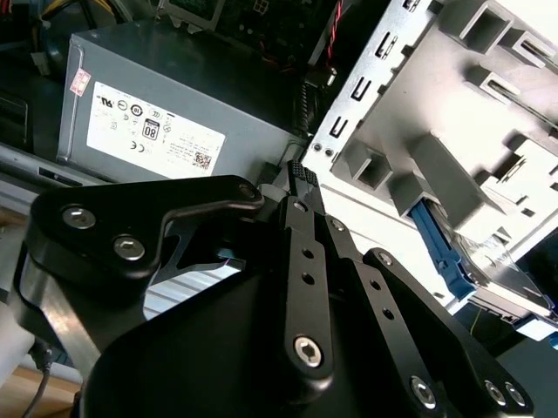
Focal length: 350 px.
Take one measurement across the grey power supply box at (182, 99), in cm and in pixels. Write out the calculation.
Physical span: about 14.7 cm
Edges: (63, 101), (292, 99)
Span in pixels = sqrt((292 - 63)^2 + (101 - 99)^2) = 229 px
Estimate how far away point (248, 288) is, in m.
0.083
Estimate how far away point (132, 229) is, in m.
0.077
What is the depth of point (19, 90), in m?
0.302
